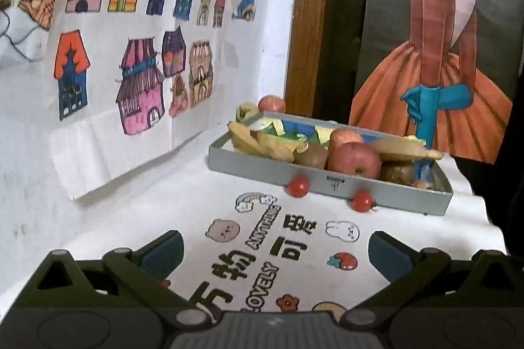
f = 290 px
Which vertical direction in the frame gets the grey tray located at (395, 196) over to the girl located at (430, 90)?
up

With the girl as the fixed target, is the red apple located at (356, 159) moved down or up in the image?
up

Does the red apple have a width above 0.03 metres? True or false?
true

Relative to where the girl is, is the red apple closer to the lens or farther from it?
closer

